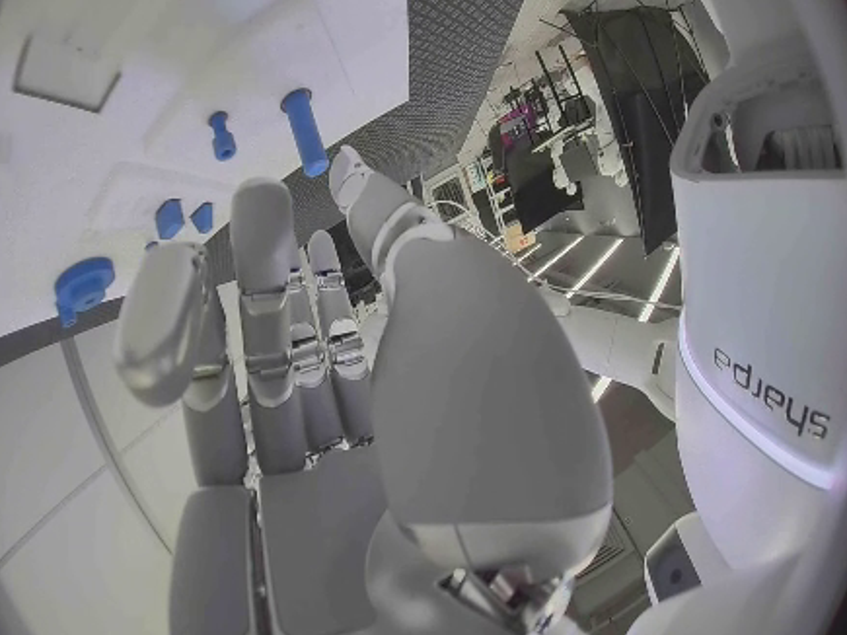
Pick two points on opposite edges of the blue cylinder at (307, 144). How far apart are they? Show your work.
Real size: about 4.9 cm
Endpoints: (293, 92), (316, 177)
Size in the image = sqrt((316 - 293)^2 + (177 - 92)^2) = 88 px
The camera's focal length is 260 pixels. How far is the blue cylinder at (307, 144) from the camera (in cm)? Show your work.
Depth = focal length * real size / size in the image = 260 * 4.9 / 88 = 14.5 cm
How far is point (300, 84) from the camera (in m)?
0.14
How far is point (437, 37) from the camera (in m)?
0.17
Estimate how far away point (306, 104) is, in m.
0.14
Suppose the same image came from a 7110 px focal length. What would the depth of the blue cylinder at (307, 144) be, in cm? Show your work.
Depth = focal length * real size / size in the image = 7110 * 4.9 / 88 = 395.9 cm
